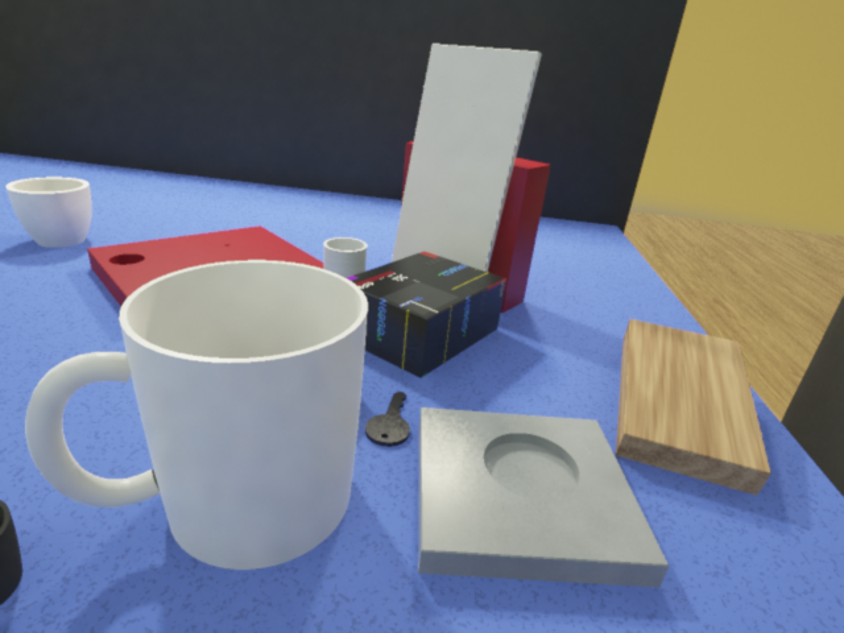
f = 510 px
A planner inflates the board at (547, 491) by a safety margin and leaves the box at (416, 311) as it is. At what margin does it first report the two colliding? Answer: 2 inches
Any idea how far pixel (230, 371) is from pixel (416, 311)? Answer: 7 inches
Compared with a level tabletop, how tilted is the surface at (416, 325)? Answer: 90 deg
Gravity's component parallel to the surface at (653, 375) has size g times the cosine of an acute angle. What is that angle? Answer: 80 deg
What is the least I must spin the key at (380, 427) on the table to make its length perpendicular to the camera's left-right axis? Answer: 16 deg
